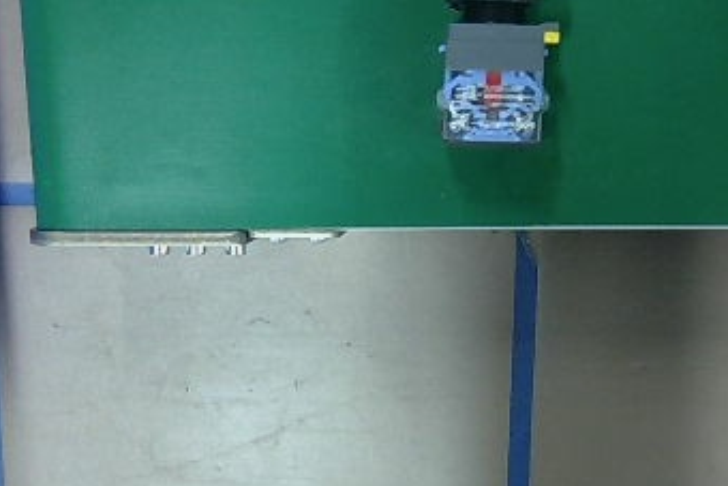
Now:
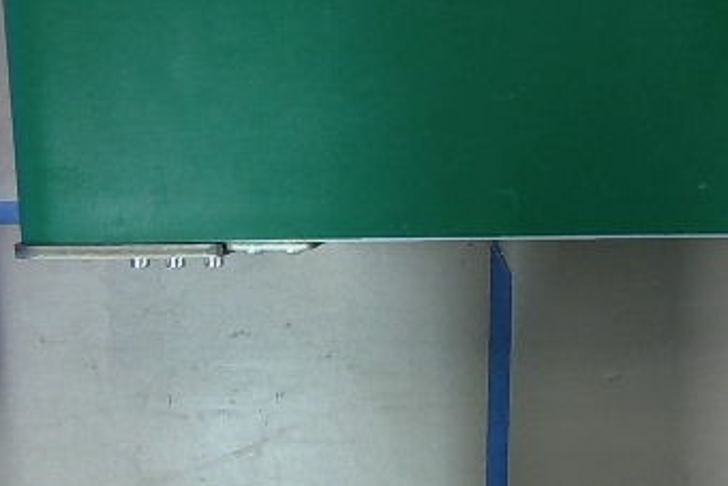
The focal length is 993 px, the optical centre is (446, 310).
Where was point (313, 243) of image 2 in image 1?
[338, 231]
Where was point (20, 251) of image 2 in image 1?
[35, 237]
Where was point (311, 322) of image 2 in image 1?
[330, 309]
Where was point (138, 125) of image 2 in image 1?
[156, 107]
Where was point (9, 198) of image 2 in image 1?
[22, 180]
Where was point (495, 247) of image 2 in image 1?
[521, 235]
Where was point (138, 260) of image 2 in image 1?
[157, 247]
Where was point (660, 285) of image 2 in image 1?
[688, 275]
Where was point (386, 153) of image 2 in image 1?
[413, 138]
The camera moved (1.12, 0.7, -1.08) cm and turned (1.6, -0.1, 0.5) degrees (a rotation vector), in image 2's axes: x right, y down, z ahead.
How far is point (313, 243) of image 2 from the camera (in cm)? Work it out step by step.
Match in image 1: (338, 231)
Lens distortion: small
With the camera's turn undone = (338, 231) rotated by (-1.6, 0.1, -0.5) degrees = (339, 260)
Disparity in x = 339 − 313 = 26 px
Pixels from centre = 339 − 446 = -107 px
Depth = (focal length × move right − pixels from centre × move ahead) / disparity = (993 × 1.12 − (-107) × (-1.08)) / 26 = (1112.16 − 115.56) / 26 = 996.6 / 26 = 38.3 cm
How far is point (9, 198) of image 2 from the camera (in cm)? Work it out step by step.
Match in image 1: (22, 180)
Lens distortion: small
With the camera's turn undone = (22, 180) rotated by (-1.6, 0.1, -0.5) degrees = (24, 212)
Disparity in x = 24 − 9 = 15 px
Pixels from centre = 24 − 446 = -422 px
Depth = (focal length × move right − pixels from centre × move ahead) / disparity = (993 × 1.12 − (-422) × (-1.08)) / 15 = (1112.16 − 455.76) / 15 = 656.4 / 15 = 43.8 cm
